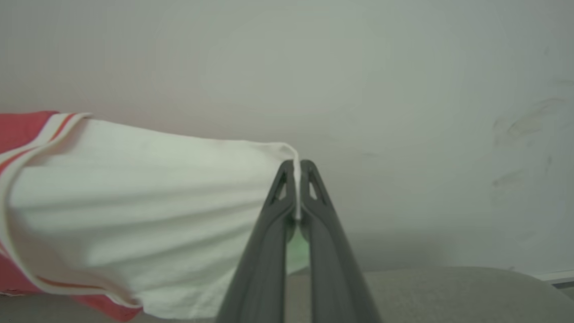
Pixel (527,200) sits 36 centimeters from the camera.
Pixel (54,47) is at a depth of 22 centimeters.
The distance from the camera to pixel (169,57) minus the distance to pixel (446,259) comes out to -21 centimeters.
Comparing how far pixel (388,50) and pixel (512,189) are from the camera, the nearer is pixel (388,50).
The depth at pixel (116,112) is 26 centimeters.
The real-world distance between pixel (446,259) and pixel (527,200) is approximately 16 centimeters.
